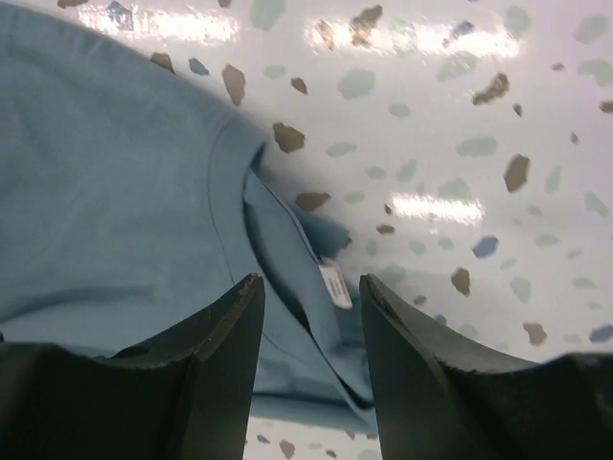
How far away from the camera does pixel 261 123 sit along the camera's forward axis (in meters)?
0.21

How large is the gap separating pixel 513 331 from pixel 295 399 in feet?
0.49

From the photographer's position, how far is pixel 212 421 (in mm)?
75

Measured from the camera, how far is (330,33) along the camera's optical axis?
191 millimetres

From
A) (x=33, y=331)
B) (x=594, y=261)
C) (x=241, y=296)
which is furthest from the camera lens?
(x=33, y=331)

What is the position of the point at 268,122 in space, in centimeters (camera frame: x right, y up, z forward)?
(-2.5, 6.3, 21.0)

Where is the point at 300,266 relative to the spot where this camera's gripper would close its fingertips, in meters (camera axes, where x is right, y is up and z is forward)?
(-0.006, 0.001, 0.060)

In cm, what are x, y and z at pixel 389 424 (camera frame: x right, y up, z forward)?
(1.8, -4.6, 9.2)

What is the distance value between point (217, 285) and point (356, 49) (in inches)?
6.22

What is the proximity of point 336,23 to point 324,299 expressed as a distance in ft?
0.47

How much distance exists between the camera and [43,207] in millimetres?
242

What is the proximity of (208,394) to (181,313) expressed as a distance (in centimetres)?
18.9

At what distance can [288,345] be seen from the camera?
8.95 inches

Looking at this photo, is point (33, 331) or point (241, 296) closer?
point (241, 296)

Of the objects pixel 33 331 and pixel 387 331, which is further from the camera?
pixel 33 331

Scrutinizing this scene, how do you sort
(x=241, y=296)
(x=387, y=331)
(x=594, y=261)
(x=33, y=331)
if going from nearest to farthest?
(x=387, y=331), (x=241, y=296), (x=594, y=261), (x=33, y=331)

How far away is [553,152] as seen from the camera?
0.20 meters

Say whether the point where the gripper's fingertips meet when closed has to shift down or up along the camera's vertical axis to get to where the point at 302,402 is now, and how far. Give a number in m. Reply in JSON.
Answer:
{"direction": "down", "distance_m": 0.090}

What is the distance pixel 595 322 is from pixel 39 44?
0.37m

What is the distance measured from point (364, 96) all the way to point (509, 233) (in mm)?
115

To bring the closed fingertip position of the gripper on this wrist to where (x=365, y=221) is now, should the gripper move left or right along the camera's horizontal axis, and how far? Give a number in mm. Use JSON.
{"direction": "right", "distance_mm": 32}

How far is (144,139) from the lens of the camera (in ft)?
0.70

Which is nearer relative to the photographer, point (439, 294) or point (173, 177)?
point (173, 177)

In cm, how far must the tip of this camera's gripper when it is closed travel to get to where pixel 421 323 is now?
6.3

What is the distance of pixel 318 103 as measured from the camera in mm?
204

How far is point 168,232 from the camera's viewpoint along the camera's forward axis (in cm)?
23.8

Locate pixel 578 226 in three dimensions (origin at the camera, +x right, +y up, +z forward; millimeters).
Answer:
(152, 5, 214)
